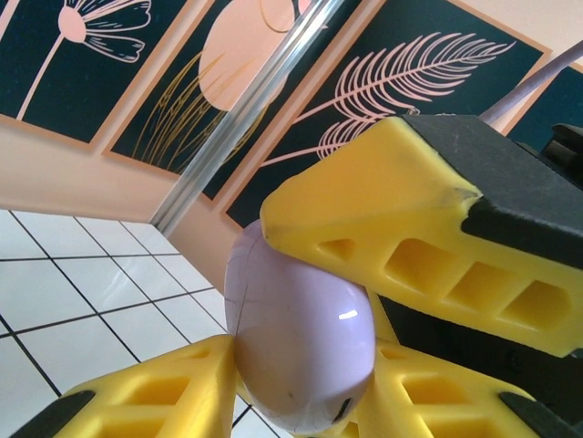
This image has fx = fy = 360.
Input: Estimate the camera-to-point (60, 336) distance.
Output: 36.1 centimeters.
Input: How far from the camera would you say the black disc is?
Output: I can't tell, because I don't see any black disc.
